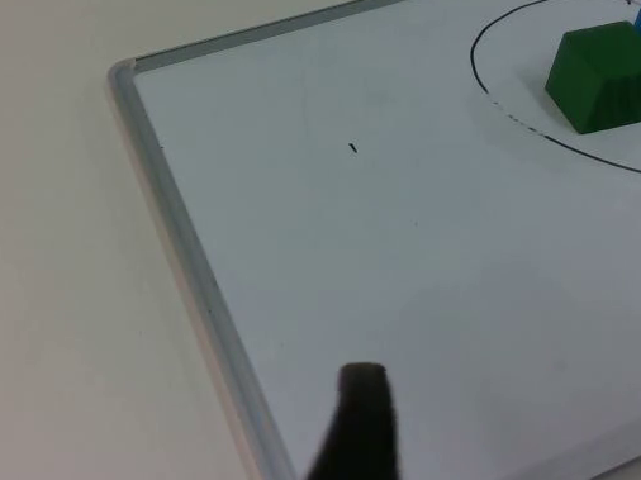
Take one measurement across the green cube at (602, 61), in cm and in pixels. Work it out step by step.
Real size ≈ 6.7 cm
Opposite edges: (595, 27), (616, 126)
Apparent size = √((616 − 595)² + (126 − 27)²) = 101 px
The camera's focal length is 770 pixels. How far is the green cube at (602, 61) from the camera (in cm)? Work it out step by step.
Distance from the camera = focal length × real size ÷ apparent size = 770 × 6.7 ÷ 101 = 51.1 cm
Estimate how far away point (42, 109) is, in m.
0.561
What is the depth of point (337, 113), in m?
0.548
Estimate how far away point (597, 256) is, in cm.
46.3
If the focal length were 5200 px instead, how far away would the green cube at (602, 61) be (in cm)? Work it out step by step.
Distance from the camera = focal length × real size ÷ apparent size = 5200 × 6.7 ÷ 101 = 345.0 cm
